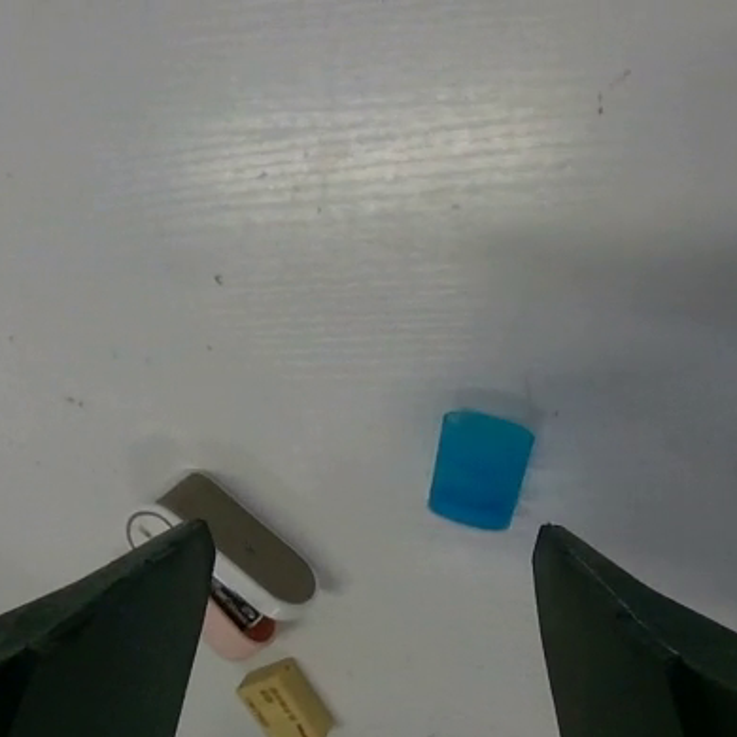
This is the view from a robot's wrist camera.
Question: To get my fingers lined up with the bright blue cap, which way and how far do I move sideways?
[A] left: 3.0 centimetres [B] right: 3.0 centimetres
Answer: B

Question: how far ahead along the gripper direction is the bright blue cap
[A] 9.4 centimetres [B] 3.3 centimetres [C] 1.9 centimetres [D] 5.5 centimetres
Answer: D

